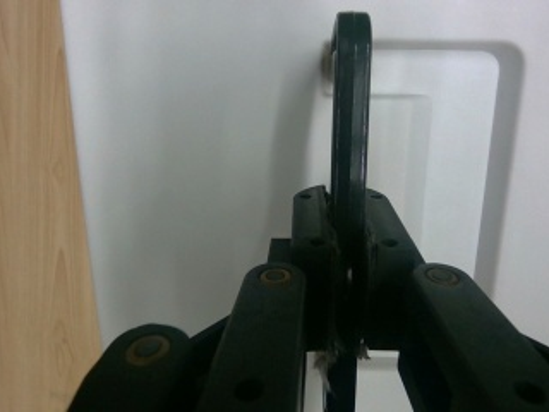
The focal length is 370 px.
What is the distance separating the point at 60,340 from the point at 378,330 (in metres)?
0.39

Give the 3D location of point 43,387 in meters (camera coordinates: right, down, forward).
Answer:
(-0.233, 0.184, 0.392)

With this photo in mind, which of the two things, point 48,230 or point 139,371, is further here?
point 48,230

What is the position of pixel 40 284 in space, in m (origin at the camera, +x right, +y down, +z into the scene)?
(-0.223, 0.075, 0.369)

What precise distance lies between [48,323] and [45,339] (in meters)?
0.02

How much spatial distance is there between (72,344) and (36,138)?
19.9 cm

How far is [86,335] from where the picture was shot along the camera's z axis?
37.2 cm

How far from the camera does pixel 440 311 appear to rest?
0.06m

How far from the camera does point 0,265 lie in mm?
372

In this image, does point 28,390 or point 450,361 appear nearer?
point 450,361

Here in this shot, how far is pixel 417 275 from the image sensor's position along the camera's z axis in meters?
0.07

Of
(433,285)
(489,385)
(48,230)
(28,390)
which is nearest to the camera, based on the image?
(489,385)

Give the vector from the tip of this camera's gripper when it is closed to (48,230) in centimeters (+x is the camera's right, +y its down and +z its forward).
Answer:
(-22.6, 1.6, 24.5)

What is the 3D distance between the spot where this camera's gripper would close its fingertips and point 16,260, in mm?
370

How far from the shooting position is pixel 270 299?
0.07m

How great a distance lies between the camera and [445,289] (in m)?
0.07

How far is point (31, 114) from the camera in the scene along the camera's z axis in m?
0.34

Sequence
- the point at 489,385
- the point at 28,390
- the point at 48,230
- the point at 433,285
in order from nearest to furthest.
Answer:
the point at 489,385, the point at 433,285, the point at 48,230, the point at 28,390

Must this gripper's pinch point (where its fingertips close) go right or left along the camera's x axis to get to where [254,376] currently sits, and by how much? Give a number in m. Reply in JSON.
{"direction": "left", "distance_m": 0.021}

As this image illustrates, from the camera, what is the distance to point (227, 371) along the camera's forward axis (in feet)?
0.17

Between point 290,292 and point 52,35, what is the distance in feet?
1.16

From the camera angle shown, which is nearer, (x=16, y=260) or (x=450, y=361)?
(x=450, y=361)

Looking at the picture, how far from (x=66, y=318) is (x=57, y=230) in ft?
0.29

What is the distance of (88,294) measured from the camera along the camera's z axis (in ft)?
1.19

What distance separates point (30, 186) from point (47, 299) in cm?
11.0

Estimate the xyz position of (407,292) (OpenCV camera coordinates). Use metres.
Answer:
(0.026, 0.017, 0.072)

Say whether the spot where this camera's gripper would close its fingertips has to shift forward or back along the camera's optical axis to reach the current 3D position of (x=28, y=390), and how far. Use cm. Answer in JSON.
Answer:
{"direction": "forward", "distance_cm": 28.5}
